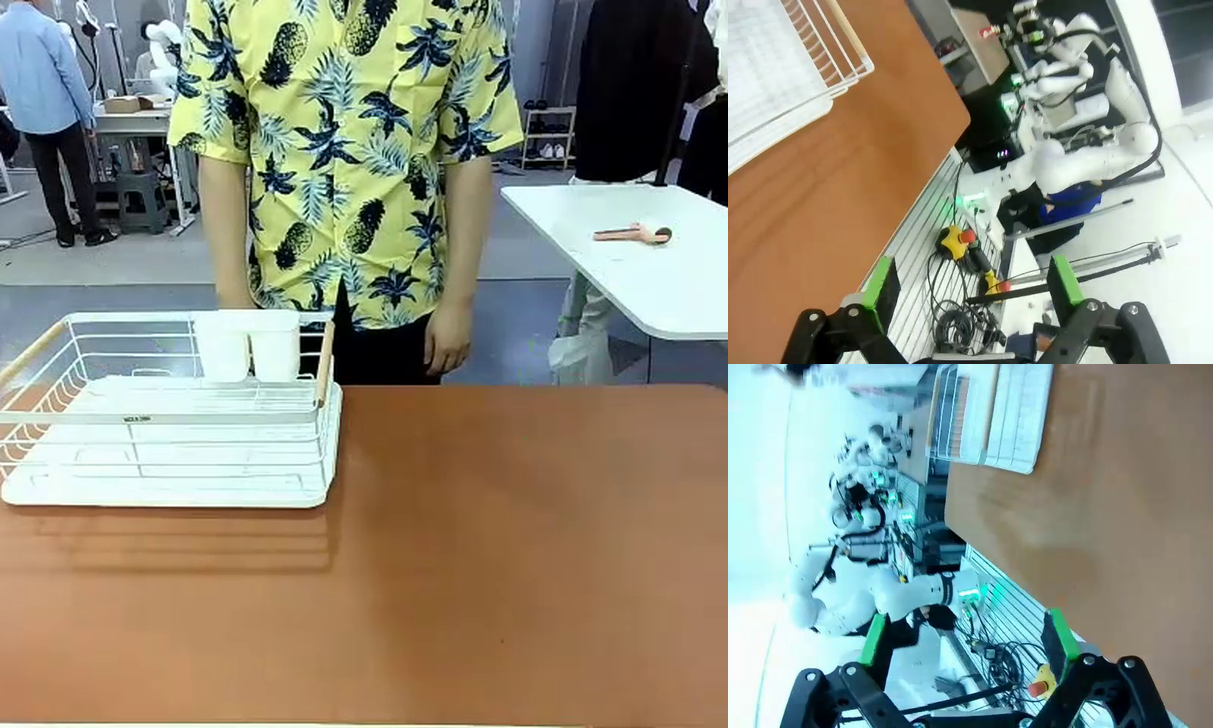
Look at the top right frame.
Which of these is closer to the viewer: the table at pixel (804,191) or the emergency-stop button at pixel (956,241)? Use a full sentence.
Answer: From the camera's viewpoint, the closer of the table at pixel (804,191) and the emergency-stop button at pixel (956,241) is the table.
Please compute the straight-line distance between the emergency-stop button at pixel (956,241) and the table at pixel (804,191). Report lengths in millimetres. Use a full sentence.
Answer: The actual distance between the emergency-stop button at pixel (956,241) and the table at pixel (804,191) is close to 491 mm.
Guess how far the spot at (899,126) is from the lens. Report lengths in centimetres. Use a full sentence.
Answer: The spot at (899,126) has a depth from the camera of 65.5 cm.
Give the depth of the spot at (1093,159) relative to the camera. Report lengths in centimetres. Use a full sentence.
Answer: The spot at (1093,159) sits 80.6 cm from the camera.
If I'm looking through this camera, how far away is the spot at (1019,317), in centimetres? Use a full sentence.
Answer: Measured from the camera, the spot at (1019,317) is 104.8 cm away.
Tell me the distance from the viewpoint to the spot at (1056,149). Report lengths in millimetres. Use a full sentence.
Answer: The spot at (1056,149) is at a depth of 916 mm.
